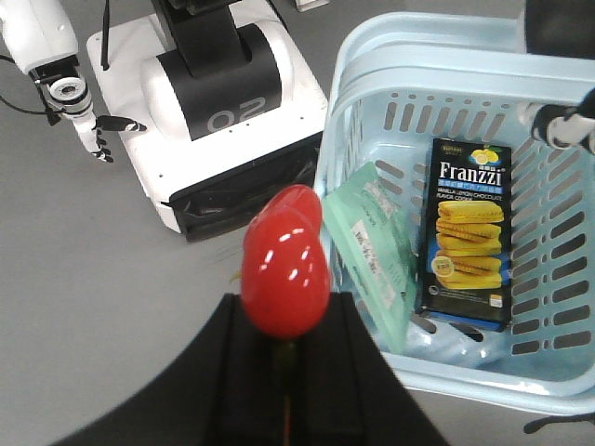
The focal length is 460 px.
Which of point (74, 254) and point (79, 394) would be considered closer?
point (79, 394)

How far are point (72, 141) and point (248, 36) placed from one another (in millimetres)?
642

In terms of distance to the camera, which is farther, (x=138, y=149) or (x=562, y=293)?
(x=138, y=149)

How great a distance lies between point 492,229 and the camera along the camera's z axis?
0.401 m

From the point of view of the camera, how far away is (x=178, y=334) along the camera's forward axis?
1082 millimetres

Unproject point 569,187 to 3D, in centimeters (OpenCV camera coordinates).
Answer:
(21.8, -1.1, 34.9)

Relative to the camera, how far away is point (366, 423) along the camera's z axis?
7.2 centimetres

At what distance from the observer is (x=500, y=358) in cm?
38.0

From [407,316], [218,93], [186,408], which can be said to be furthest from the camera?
[218,93]

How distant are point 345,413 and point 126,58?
1.037 metres

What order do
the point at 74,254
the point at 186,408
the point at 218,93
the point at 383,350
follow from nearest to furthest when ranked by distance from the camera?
the point at 186,408 < the point at 383,350 < the point at 218,93 < the point at 74,254

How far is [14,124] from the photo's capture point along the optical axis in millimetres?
1273

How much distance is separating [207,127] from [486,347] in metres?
0.674

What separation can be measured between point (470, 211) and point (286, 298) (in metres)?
0.358

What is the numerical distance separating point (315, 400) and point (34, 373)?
1.189 m

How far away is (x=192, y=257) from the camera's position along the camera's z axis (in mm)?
1143

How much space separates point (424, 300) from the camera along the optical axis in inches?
14.73

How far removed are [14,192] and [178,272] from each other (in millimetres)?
489

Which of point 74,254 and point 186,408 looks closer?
point 186,408

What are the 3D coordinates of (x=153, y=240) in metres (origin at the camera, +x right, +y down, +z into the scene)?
(-0.327, 0.096, 1.161)

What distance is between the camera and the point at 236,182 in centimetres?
97.6

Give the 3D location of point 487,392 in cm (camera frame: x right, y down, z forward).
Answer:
(12.2, 11.4, 27.4)

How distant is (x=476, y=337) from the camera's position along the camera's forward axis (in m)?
0.384
